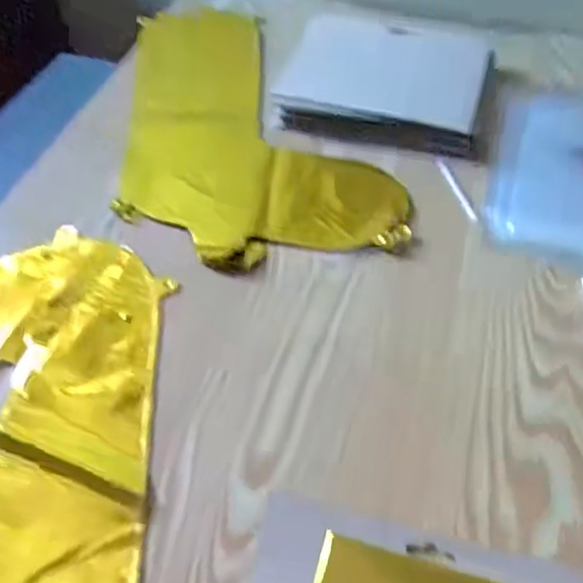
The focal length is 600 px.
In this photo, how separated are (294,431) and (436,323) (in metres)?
0.137

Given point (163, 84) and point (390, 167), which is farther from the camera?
point (163, 84)

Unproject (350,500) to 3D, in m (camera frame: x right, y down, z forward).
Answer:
(0.036, 0.128, 0.363)

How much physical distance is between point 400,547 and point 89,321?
0.880 ft

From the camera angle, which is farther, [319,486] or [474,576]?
[319,486]

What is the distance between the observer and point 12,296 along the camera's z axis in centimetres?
45.2

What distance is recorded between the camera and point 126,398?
0.403m

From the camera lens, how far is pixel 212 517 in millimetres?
352

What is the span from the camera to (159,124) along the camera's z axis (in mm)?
592

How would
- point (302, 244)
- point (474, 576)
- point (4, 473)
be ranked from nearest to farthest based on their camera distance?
point (474, 576)
point (4, 473)
point (302, 244)

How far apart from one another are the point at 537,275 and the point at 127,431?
1.089ft

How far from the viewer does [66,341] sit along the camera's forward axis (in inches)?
17.01

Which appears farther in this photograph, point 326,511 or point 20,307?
point 20,307

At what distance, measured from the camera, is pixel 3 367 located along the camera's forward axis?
0.412 m

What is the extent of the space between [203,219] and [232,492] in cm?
24.2

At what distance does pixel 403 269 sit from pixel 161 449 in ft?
0.759

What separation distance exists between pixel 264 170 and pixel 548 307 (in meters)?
0.274

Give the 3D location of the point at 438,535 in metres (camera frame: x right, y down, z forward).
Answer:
(0.086, 0.142, 0.347)

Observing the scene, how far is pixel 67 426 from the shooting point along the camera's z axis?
38.7 centimetres

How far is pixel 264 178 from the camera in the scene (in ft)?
1.809

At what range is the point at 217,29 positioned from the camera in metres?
0.703

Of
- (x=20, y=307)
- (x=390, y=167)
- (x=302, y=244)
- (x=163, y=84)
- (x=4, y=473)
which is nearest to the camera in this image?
(x=4, y=473)

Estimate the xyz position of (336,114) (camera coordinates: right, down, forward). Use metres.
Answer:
(0.046, -0.184, 0.622)
